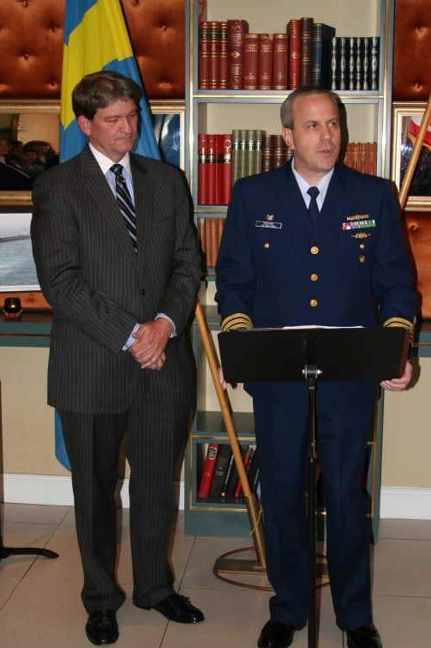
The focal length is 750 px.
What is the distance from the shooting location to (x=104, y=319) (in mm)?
2333

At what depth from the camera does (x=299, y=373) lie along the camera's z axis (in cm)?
199

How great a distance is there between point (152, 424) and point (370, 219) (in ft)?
3.23

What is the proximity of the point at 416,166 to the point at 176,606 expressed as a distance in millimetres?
1974

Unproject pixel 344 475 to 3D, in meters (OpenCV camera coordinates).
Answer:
(0.41, 0.47, 2.37)

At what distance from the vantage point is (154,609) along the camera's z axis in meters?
2.74

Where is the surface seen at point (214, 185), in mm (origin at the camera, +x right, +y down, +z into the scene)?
(-4, -602, 3288)

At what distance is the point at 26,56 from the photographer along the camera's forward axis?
3.49 metres

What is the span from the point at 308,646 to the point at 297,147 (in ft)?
4.80

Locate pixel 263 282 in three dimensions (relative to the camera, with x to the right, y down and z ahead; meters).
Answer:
(0.15, -0.13, 2.41)

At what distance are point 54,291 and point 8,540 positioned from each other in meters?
1.54

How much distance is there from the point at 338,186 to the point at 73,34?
4.49 feet

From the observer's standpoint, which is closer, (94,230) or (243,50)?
(94,230)

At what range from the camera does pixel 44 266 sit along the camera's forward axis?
237 cm

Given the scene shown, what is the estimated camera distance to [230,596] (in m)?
2.87

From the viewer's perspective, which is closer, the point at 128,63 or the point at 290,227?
the point at 290,227

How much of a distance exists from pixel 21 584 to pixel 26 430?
973 mm

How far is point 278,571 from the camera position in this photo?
2.50m

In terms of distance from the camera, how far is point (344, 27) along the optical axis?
134 inches

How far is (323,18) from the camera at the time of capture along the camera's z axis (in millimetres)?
3401

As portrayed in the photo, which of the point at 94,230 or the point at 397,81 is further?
the point at 397,81
